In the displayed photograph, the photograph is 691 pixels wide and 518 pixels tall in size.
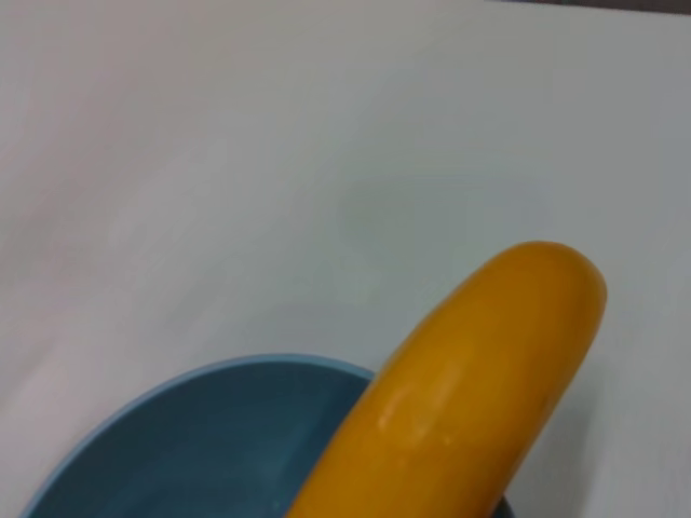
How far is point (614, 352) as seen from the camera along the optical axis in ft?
0.918

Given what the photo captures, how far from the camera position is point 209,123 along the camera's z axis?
17.74 inches

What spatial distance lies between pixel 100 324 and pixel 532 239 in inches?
9.18

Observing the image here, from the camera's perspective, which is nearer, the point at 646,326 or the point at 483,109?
the point at 646,326

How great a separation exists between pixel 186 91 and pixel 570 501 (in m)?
0.378

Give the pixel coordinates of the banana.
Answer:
(475, 377)

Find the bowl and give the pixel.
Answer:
[193,442]

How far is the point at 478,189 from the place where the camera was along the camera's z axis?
1.168 ft

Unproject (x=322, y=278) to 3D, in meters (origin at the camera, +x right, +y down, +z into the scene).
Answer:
(-0.016, 0.010, 0.342)

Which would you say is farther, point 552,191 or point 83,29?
point 83,29

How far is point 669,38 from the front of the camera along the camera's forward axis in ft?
1.302

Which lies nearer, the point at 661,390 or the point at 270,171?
the point at 661,390

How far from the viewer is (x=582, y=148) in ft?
1.172

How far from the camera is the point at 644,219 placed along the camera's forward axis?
31.9 centimetres

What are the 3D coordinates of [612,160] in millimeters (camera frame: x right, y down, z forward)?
(137, -53, 347)

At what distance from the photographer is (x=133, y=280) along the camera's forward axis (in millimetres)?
374

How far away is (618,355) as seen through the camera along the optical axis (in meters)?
0.279

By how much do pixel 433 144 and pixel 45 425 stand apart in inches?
10.09

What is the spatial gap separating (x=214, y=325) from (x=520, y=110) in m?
0.215
